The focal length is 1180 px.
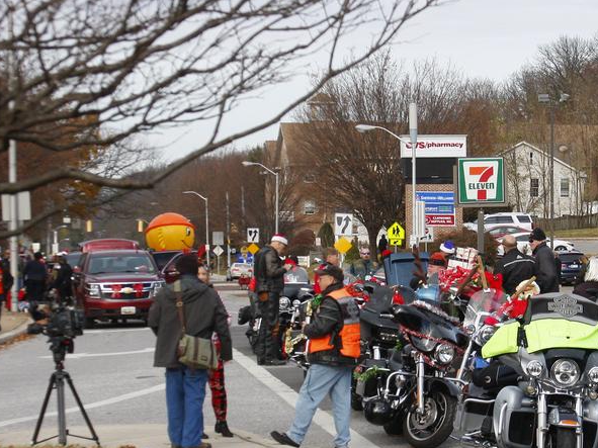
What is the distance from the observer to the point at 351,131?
58781 millimetres

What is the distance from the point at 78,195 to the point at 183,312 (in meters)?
4.67

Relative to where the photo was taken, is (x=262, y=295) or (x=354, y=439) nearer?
(x=354, y=439)

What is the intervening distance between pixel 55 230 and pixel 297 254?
60492mm

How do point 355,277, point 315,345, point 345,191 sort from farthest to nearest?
1. point 345,191
2. point 355,277
3. point 315,345

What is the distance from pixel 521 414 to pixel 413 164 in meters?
30.6

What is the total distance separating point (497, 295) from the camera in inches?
461

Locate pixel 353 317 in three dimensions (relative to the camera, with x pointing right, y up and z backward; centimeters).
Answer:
(51, -88, -1106)

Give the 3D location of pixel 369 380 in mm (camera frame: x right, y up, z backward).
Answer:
(748, -1659, -12402)

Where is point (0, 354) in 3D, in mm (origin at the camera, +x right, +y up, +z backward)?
(-5902, -2587, -23513)

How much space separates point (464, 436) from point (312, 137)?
5041 centimetres

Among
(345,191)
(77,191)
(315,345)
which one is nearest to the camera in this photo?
(77,191)

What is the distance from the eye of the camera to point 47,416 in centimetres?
1439

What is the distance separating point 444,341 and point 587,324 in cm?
267

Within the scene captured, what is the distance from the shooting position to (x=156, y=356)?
11151 mm

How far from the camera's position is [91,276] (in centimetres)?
3003

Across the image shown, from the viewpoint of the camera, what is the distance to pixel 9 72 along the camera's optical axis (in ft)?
19.2

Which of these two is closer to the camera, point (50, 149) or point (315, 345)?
point (50, 149)

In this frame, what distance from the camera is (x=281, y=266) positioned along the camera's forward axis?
18.8 meters

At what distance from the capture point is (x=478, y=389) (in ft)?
33.5

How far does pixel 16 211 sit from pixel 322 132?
50180mm

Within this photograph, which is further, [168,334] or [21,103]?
[168,334]

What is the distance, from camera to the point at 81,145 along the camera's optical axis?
5.63 m
